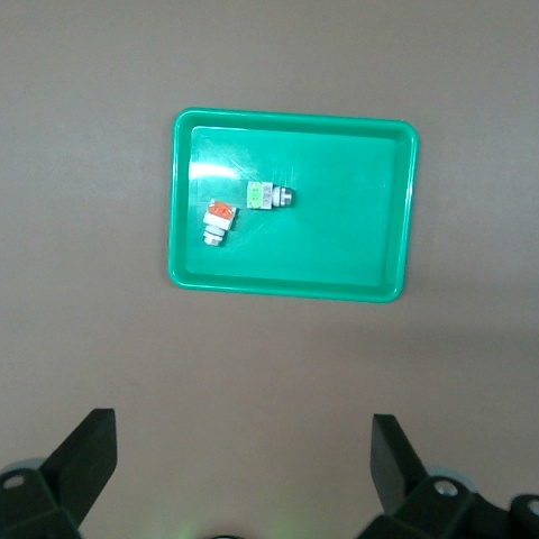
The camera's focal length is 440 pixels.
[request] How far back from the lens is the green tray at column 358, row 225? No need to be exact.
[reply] about 25 in
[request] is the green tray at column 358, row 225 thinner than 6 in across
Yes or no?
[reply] no
